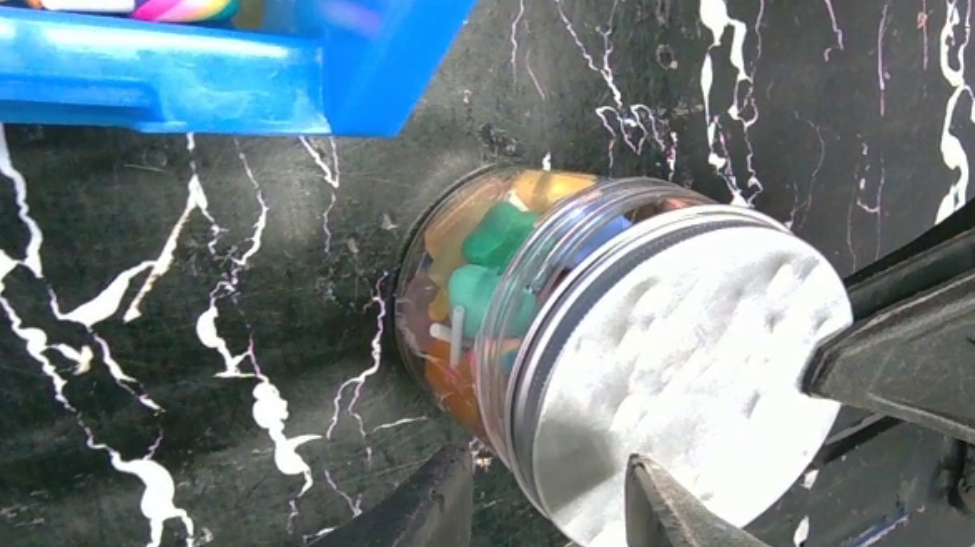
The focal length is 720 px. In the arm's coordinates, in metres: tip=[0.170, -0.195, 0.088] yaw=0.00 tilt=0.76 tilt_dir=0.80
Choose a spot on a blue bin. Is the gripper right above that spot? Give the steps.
Blue bin: at (326, 75)
Spot straight below the gripper: (544, 468)
Gap right in the image ≈ -0.033 m
Gap up in the image ≈ 0.075 m
Image right, in the arm's axes = (cos(yaw), sin(yaw)) = (cos(0.00), sin(0.00)) = (1.000, 0.000)
Image up, in the arm's axes = (-sin(yaw), cos(yaw)) = (0.000, 1.000)
Move = gap right × image right + gap up × image up = -0.033 × (1.000, 0.000) + 0.075 × (0.000, 1.000) = (-0.033, 0.075) m
Target = tip + move = (0.170, -0.195) + (-0.033, 0.075) = (0.137, -0.120) m
Distance to move = √((-0.033)² + 0.075²) = 0.082 m
Lined up (within 0.02 m)? 0.082 ≥ 0.02, so no
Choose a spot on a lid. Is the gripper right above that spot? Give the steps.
Lid: at (699, 313)
Spot straight below the gripper: (544, 468)
Gap right in the image ≈ 0.029 m
Gap up in the image ≈ 0.032 m
Image right, in the arm's axes = (cos(yaw), sin(yaw)) = (cos(0.00), sin(0.00)) = (1.000, 0.000)
Image up, in the arm's axes = (-sin(yaw), cos(yaw)) = (0.000, 1.000)
Move = gap right × image right + gap up × image up = 0.029 × (1.000, 0.000) + 0.032 × (0.000, 1.000) = (0.029, 0.032) m
Target = tip + move = (0.170, -0.195) + (0.029, 0.032) = (0.199, -0.163) m
Distance to move = √(0.029² + 0.032²) = 0.043 m
Lined up (within 0.02 m)? 0.043 ≥ 0.02, so no
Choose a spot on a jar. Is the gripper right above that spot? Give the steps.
Jar: at (619, 310)
Spot straight below the gripper: (544, 468)
Gap right in the image ≈ 0.011 m
Gap up in the image ≈ 0.034 m
Image right, in the arm's axes = (cos(yaw), sin(yaw)) = (cos(0.00), sin(0.00)) = (1.000, 0.000)
Image up, in the arm's axes = (-sin(yaw), cos(yaw)) = (0.000, 1.000)
Move = gap right × image right + gap up × image up = 0.011 × (1.000, 0.000) + 0.034 × (0.000, 1.000) = (0.011, 0.034) m
Target = tip + move = (0.170, -0.195) + (0.011, 0.034) = (0.181, -0.161) m
Distance to move = √(0.011² + 0.034²) = 0.036 m
Lined up (within 0.02 m)? 0.036 ≥ 0.02, so no
